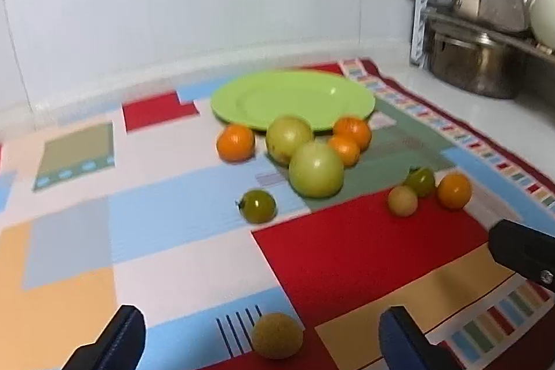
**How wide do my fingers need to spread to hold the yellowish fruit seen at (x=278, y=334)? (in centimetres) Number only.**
3.0

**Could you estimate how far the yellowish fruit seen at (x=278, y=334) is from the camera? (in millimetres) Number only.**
189

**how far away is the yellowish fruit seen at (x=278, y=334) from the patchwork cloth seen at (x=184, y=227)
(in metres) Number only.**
0.139

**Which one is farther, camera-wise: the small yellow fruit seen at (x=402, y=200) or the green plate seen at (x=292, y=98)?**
green plate

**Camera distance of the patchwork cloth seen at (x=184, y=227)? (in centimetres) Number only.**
29.3

